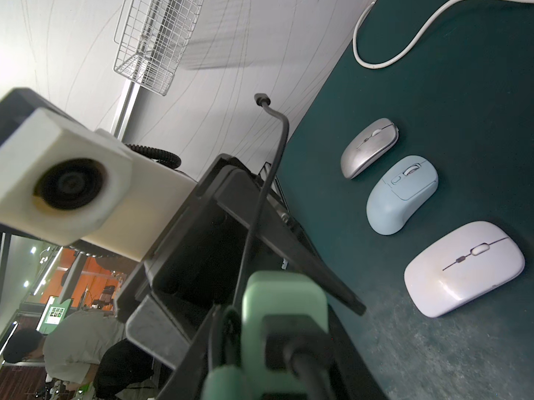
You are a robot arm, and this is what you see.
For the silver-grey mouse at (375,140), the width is 53mm.
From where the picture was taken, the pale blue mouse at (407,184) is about 313mm away.
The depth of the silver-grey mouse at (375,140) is 393mm.
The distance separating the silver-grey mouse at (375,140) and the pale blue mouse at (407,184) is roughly 103mm.
